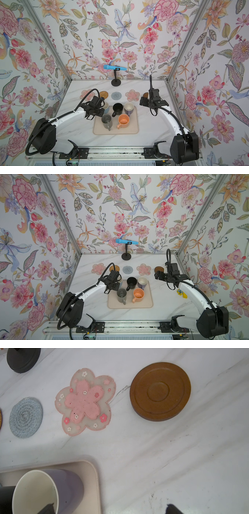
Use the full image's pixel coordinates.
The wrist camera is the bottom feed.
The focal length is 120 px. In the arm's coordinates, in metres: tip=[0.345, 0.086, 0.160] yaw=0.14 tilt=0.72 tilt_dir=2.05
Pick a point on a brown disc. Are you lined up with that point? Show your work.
Brown disc: pixel (160, 391)
Spot straight below the gripper: (130, 486)
Gap right in the picture ≈ 0.066 m
Gap up in the picture ≈ 0.167 m
Picture right, in the arm's axes = (cos(yaw), sin(yaw)) = (cos(0.14), sin(0.14)) = (0.990, 0.140)
Picture up, in the arm's axes = (-sin(yaw), cos(yaw)) = (-0.140, 0.990)
Move = gap right * picture right + gap up * picture up = 0.066 * (0.990, 0.140) + 0.167 * (-0.140, 0.990) = (0.042, 0.175) m
Target = tip + move = (0.345, 0.086) + (0.042, 0.175) = (0.387, 0.261) m
Length of the move = sqrt(0.042^2 + 0.175^2) = 0.180 m
Lined up (within 0.02 m)? 0.180 >= 0.02, so no
